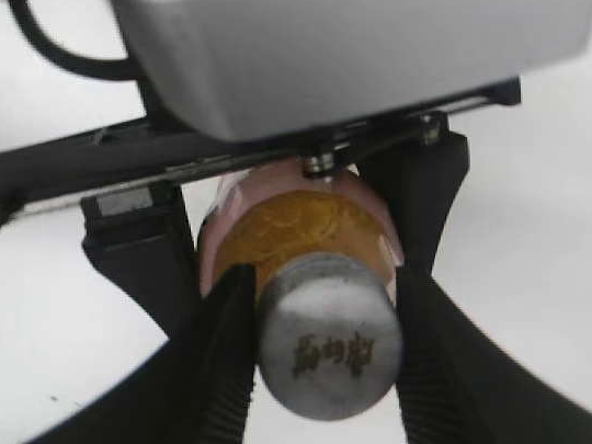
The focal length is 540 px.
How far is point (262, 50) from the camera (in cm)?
6.2
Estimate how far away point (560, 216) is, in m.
0.348
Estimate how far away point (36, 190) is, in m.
0.130
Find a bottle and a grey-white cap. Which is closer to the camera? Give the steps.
Bottle: at (320, 242), depth ≈ 13.0 cm
Grey-white cap: at (329, 355), depth ≈ 9.9 cm
Compare the depths: 9.9 < 13.0
Closer: grey-white cap
